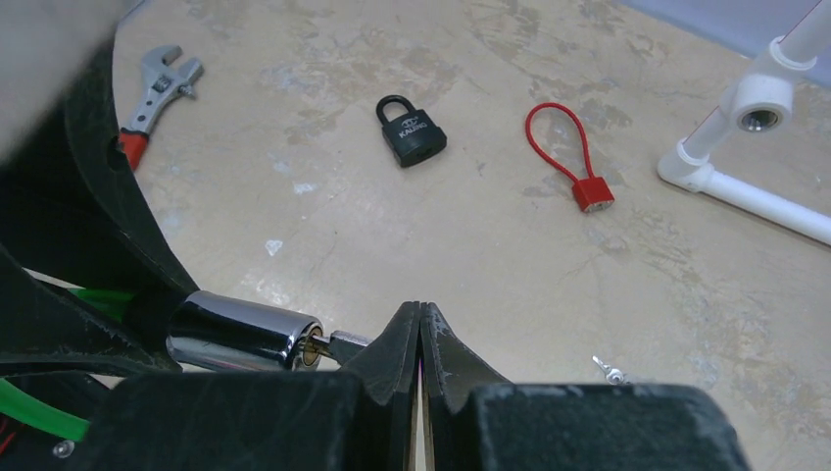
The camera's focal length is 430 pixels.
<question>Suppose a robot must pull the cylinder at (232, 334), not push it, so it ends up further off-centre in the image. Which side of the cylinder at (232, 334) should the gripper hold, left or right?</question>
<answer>left</answer>
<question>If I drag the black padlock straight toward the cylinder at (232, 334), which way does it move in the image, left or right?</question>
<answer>left</answer>
